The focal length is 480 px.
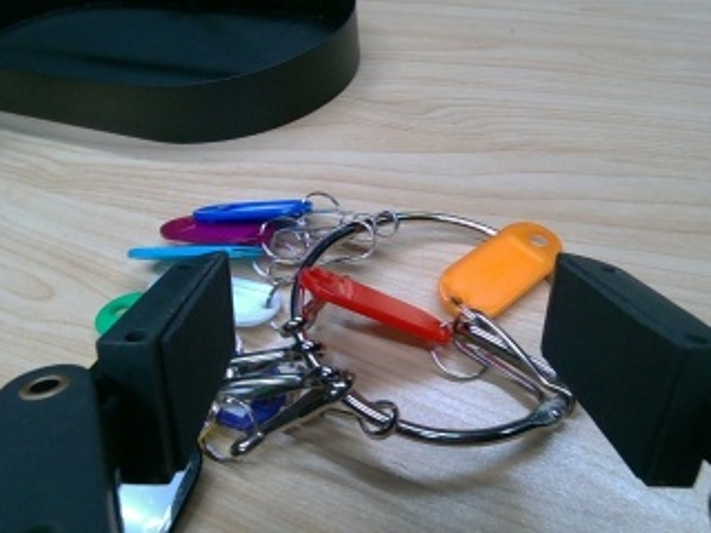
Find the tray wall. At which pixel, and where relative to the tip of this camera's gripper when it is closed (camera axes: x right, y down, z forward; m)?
(156, 105), offset (-0.099, -0.081, 0.108)

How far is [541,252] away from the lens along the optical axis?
0.516ft

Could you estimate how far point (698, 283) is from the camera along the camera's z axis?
15.5 cm

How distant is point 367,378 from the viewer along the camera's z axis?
0.463ft

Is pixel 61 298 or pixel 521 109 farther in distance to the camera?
pixel 521 109

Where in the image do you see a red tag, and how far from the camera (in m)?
(369, 303), 0.135 m

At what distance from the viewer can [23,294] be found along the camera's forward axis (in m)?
0.176

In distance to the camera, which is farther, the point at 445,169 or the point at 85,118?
the point at 85,118

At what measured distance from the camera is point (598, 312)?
0.268 feet

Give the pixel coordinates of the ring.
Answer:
(414, 429)

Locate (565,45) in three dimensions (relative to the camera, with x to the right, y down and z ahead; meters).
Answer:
(0.117, -0.123, 0.269)

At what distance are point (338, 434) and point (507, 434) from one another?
0.044 meters

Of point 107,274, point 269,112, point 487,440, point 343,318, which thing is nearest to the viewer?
point 487,440

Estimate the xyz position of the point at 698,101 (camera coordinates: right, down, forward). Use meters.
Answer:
(0.158, -0.076, 0.223)

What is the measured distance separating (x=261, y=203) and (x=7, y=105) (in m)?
0.189

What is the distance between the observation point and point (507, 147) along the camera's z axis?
0.211m

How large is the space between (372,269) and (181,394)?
104mm

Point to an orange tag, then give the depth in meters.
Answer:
[496,267], 0.154 meters

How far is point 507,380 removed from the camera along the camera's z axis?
0.136 m

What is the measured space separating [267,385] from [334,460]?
1.04 inches

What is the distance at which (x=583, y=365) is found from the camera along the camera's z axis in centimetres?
8.6
